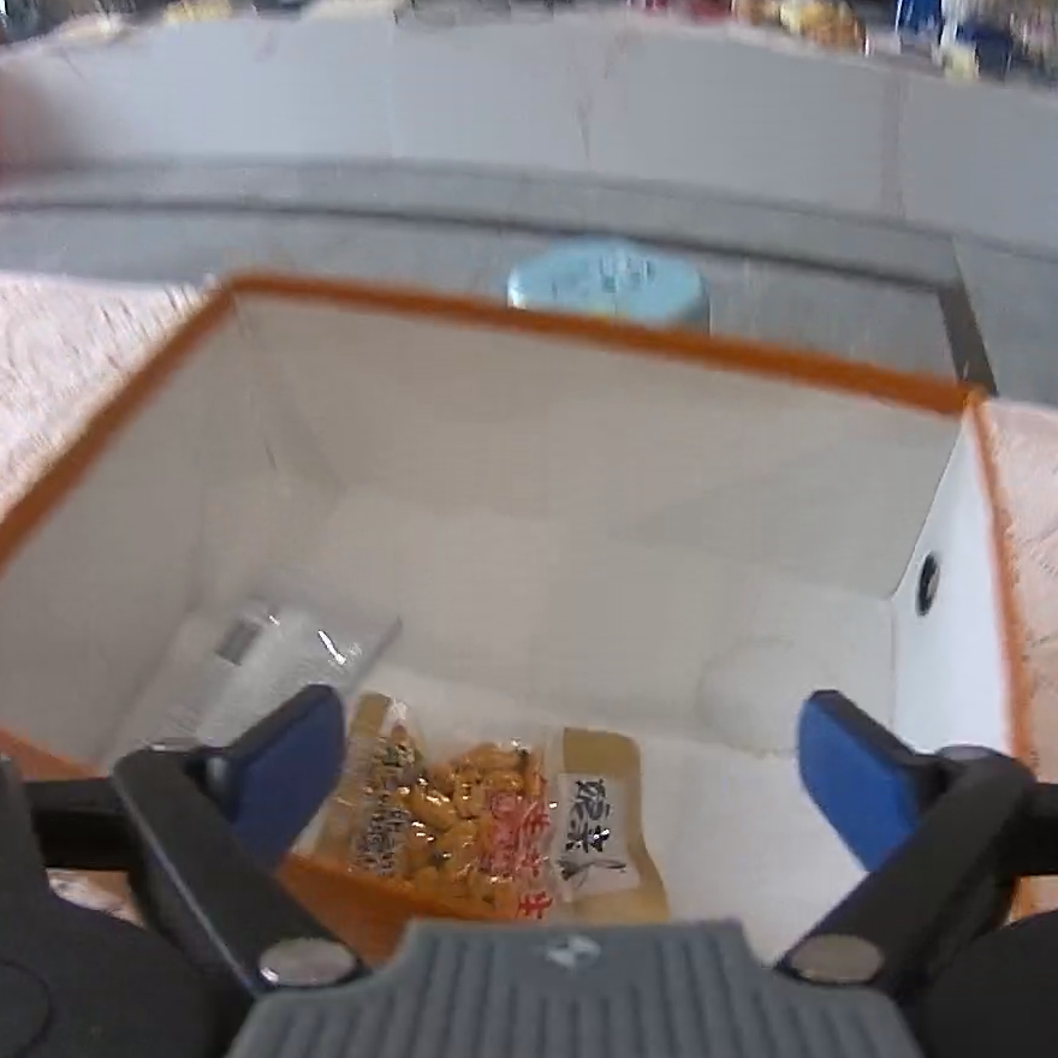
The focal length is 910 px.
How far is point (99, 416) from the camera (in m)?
0.27
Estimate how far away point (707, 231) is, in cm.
147.5
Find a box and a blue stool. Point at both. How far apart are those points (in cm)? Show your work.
Box: pixel (658, 539), depth ≈ 37.5 cm
Blue stool: pixel (611, 278), depth ≈ 105.8 cm
Offset in the image plane ≈ 27.4 cm
Depth offset = 105.8 − 37.5 = 68.3 cm
Distance = √(offset in the image plane² + depth offset²) = √(27.4² + 68.3²) = 73.6 cm
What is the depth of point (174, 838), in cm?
7.2
